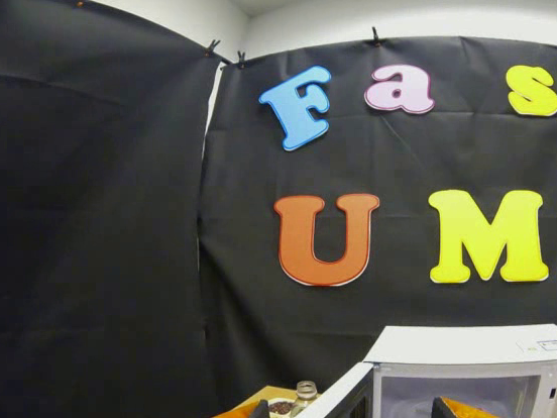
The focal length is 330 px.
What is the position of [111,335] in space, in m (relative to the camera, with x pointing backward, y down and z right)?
(-0.727, 0.345, -0.473)

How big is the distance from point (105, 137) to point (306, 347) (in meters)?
0.899

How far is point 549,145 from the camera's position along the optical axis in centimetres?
69.8

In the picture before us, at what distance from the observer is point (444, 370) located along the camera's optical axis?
33.8 cm

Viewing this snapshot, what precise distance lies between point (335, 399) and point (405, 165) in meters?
0.764

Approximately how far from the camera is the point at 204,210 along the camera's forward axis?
1.012 metres

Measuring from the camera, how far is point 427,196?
82.6cm

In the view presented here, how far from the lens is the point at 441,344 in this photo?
437mm

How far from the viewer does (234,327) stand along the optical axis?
3.036ft

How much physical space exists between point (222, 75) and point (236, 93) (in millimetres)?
147

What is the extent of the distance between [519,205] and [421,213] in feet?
0.936

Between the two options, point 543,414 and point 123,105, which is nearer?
point 543,414

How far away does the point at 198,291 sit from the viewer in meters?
0.934

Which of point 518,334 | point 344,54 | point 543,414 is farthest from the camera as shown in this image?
point 344,54

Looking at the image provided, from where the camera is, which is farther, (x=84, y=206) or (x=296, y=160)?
(x=296, y=160)

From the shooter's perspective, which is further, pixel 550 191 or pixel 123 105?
pixel 123 105

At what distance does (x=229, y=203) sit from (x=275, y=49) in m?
0.764

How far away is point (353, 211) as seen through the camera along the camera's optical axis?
89.1 centimetres

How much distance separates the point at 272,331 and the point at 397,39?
3.944 feet

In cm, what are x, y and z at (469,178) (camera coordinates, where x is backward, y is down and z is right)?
(-78.8, -11.8, 52.3)

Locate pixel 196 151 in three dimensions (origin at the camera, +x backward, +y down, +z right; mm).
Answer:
(-1031, -216, -275)

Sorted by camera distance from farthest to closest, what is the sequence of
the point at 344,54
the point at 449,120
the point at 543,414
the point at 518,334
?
the point at 344,54 > the point at 449,120 > the point at 518,334 > the point at 543,414

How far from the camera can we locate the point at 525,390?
0.315 metres
